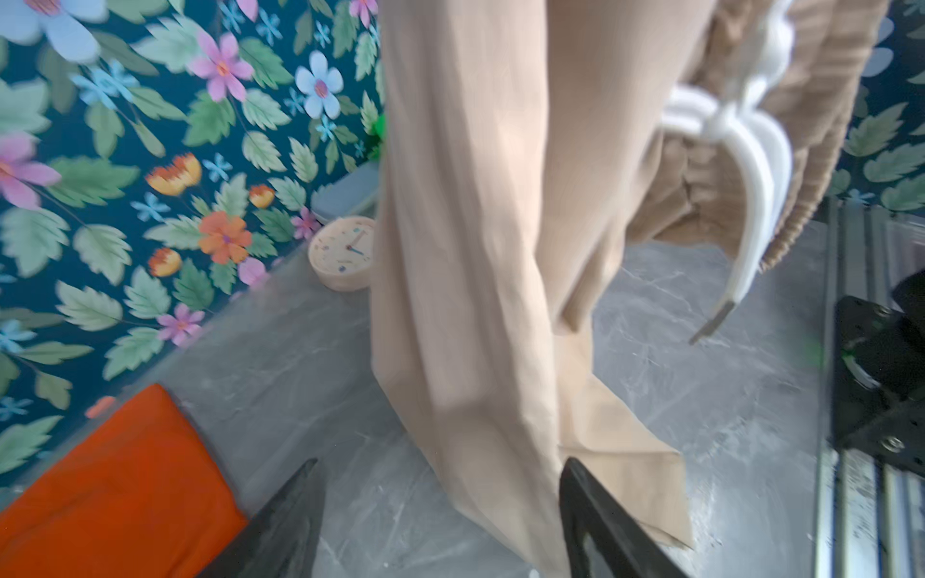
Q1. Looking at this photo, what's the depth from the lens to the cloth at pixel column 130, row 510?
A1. Around 33 centimetres.

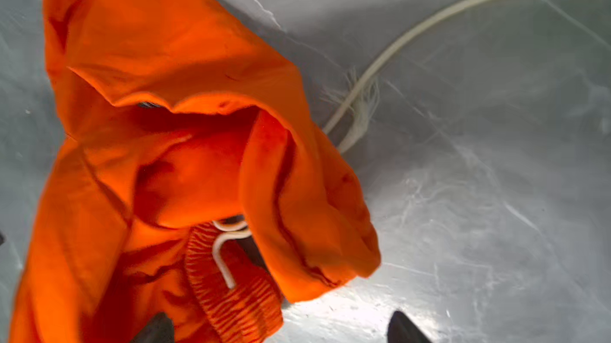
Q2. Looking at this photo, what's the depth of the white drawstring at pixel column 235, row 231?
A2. Around 19 centimetres.

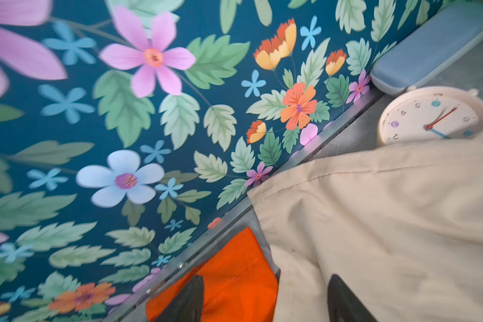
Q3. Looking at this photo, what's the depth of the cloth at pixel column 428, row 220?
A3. Around 25 centimetres.

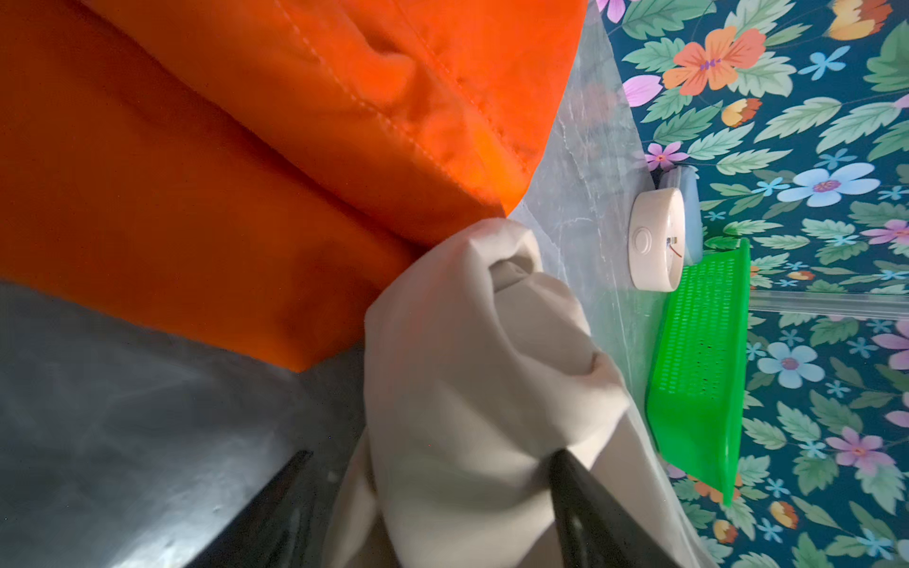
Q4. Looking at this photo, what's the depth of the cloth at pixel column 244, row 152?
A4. Around 9 centimetres.

